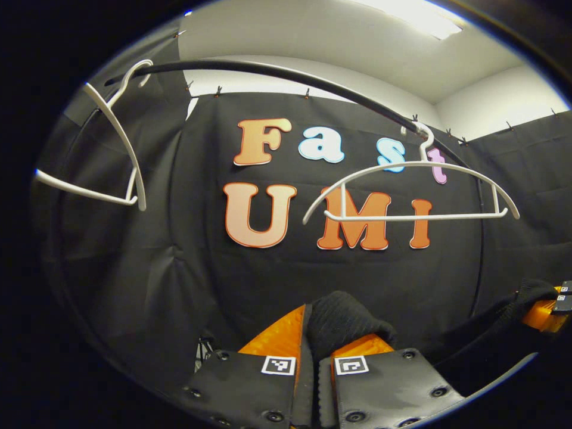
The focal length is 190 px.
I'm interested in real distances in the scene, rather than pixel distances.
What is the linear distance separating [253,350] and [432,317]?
1173 millimetres

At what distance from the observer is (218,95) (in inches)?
35.21

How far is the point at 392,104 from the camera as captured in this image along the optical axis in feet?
4.277

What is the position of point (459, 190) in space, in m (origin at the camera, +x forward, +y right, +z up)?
(0.745, 0.972, 0.167)

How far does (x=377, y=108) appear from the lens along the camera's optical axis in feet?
0.678

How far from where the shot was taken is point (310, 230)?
0.810m

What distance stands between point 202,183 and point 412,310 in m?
1.296

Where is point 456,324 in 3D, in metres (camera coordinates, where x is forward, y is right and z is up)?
(0.631, 1.044, -0.817)

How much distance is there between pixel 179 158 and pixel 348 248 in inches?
37.64

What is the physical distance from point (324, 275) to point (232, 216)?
19.82 inches

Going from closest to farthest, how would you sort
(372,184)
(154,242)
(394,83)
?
(154,242)
(372,184)
(394,83)

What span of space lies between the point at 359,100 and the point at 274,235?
2.284ft

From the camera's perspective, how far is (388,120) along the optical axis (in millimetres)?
896

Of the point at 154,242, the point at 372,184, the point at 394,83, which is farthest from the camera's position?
the point at 394,83

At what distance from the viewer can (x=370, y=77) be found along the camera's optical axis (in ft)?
4.341

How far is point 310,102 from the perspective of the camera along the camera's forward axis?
91.0cm

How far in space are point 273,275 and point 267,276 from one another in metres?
0.026

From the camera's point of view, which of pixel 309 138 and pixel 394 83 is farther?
pixel 394 83

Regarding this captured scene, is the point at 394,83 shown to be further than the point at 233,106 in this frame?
Yes

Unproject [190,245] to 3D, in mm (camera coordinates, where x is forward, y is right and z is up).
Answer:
(821, -462, -160)

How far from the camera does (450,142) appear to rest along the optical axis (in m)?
0.767

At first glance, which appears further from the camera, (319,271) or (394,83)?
(394,83)

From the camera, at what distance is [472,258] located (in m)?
0.669
